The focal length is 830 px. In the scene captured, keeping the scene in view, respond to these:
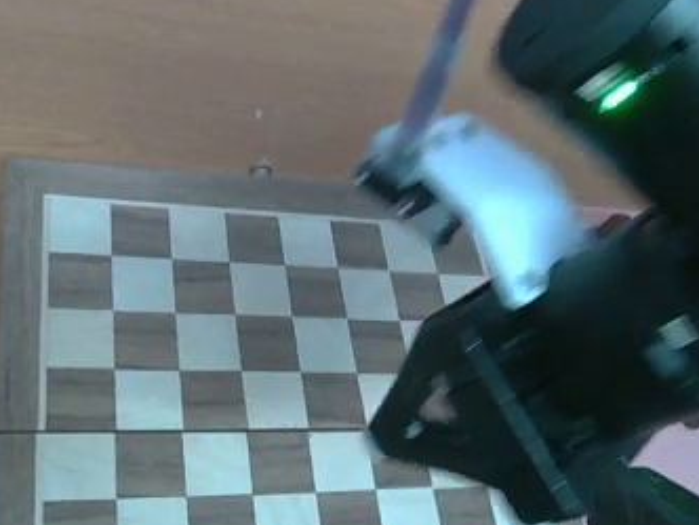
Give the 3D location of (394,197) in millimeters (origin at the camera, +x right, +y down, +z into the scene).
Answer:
(14, -21, 268)

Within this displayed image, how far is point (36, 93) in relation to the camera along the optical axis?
0.450 meters

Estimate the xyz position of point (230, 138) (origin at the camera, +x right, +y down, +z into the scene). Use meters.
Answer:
(-0.072, -0.075, 0.491)

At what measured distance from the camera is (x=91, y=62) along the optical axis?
476mm

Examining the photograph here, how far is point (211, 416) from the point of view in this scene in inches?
14.93

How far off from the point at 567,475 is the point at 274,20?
0.401m

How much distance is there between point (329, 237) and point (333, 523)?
0.152m

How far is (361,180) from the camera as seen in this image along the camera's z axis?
27.1 cm

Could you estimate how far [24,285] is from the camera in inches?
14.56

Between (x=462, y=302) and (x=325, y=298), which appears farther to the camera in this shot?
(x=325, y=298)

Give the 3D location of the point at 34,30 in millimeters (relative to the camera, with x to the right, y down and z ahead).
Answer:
(-189, -140, 470)

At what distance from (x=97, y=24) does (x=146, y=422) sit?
0.262 m

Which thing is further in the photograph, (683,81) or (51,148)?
(51,148)

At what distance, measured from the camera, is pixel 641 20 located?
16.7cm

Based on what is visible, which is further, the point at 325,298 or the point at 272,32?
the point at 272,32

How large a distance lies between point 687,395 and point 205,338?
0.747ft

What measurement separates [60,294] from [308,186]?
0.156 m

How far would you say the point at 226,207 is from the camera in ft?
1.437

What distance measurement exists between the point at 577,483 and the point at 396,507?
0.168m

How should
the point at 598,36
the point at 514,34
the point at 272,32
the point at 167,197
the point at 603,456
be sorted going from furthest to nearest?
1. the point at 272,32
2. the point at 167,197
3. the point at 603,456
4. the point at 514,34
5. the point at 598,36

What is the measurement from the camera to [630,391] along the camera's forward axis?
0.240m

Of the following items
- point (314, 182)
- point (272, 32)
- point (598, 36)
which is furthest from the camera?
point (272, 32)

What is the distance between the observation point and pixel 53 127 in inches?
17.47
